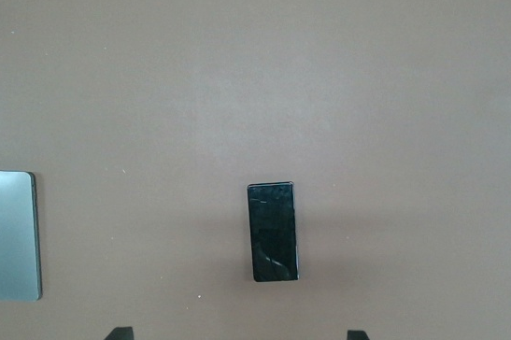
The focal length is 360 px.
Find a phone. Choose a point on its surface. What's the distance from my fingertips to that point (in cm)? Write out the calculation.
Where the fingertips would meet: at (243, 338), depth ≈ 16.4 cm
Phone: at (275, 252), depth ≈ 57.0 cm
Ahead = object depth - fingertip depth = 57.0 - 16.4 = 40.6 cm
Right of the fingertips ≈ 2.2 cm
Down from the fingertips ≈ 1.2 cm
Total distance = √(ahead² + right² + down²) = √(40.6² + 2.2² + 1.2²) = 40.7 cm
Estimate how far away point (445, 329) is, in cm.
59.3
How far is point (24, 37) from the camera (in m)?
0.540
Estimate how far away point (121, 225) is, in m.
0.578
